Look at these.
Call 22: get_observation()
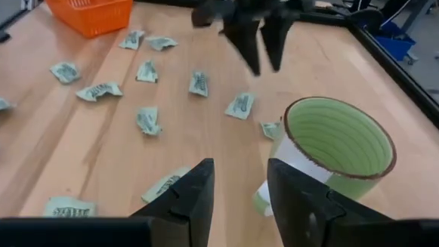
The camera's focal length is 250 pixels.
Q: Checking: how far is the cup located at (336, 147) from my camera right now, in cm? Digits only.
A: 23.1
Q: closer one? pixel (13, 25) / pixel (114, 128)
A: pixel (114, 128)
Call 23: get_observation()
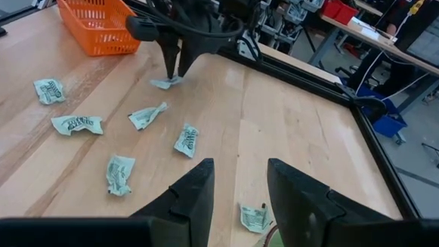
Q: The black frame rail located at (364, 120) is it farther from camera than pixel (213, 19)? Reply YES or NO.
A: YES
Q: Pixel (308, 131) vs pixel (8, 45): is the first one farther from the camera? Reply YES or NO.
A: YES
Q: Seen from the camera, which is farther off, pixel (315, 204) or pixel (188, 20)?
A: pixel (188, 20)
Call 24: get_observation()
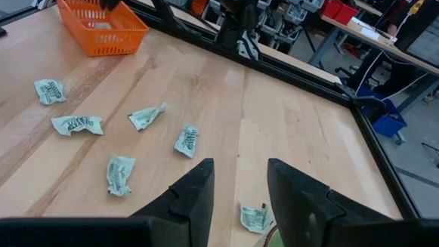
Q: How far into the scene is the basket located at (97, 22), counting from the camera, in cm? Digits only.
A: 50.1
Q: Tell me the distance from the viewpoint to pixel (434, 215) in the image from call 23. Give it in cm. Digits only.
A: 191.1
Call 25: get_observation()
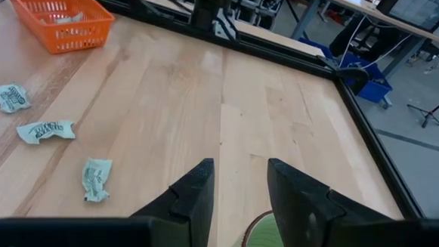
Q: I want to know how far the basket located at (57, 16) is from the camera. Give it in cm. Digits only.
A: 46.0
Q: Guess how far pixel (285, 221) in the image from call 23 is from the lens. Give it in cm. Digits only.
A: 8.5
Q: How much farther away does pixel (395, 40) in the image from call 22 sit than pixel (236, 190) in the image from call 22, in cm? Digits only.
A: 208.2
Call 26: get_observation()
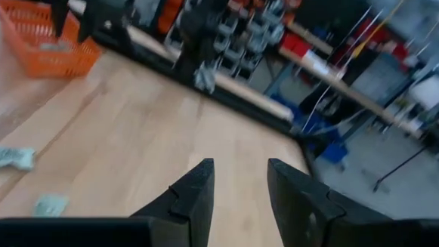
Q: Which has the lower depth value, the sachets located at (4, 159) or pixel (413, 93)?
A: sachets located at (4, 159)
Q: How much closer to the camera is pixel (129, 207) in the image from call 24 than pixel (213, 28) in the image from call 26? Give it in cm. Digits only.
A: 26.7
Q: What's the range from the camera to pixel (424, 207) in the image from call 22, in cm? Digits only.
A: 28.0
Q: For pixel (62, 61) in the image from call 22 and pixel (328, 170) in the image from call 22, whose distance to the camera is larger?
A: pixel (62, 61) in the image from call 22
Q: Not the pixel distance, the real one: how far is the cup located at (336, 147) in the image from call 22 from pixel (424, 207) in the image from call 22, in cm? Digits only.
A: 15.3
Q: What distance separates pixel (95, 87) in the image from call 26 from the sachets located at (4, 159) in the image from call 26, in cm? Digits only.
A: 20.4
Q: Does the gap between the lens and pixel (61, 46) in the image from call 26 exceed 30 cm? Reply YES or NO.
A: YES
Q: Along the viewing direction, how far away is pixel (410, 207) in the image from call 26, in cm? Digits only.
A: 298.7
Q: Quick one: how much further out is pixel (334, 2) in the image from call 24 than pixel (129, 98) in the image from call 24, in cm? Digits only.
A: 149.8
